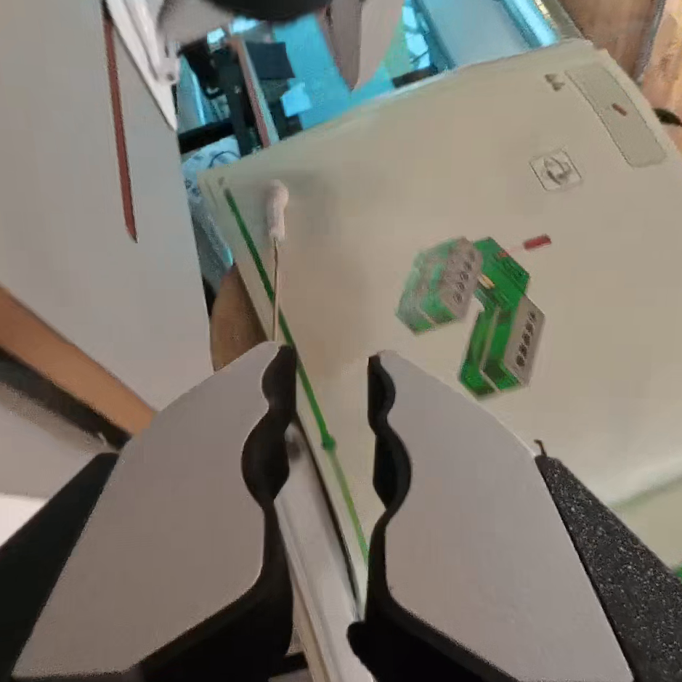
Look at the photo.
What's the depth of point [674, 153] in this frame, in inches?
Close to 9.5 in.
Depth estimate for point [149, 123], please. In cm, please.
It's roughly 65.5 cm from the lens.
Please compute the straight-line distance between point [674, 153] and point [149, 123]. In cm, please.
approx 55.6 cm
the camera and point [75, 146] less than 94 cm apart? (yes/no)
Yes.
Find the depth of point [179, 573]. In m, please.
0.070 m.
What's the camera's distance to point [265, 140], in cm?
Roughly 244.8 cm from the viewpoint.
